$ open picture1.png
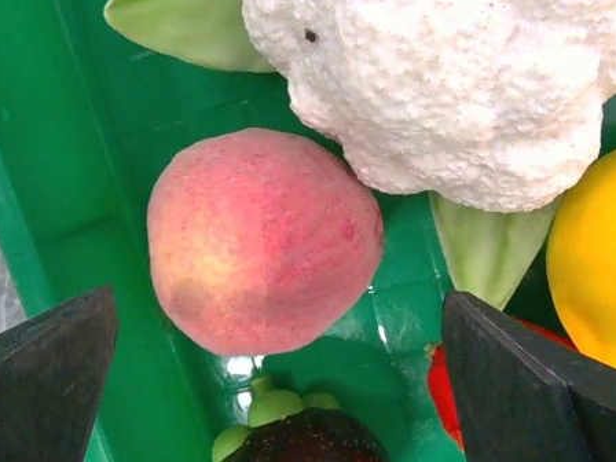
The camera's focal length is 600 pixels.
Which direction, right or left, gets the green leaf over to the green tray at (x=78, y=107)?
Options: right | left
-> left
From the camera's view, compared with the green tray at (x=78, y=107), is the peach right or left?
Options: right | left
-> right
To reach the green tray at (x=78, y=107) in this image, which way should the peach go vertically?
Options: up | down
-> up
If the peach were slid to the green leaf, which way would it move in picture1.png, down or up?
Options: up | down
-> up
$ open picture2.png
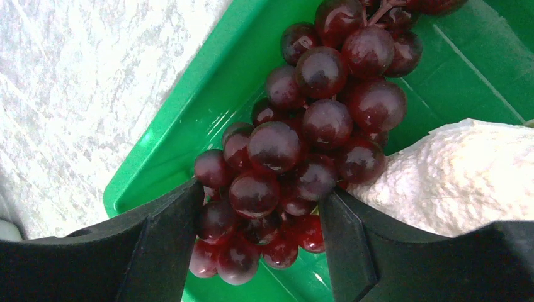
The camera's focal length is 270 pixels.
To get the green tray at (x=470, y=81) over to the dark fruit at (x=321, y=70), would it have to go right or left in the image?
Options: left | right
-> left
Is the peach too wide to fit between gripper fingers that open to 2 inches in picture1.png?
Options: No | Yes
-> Yes
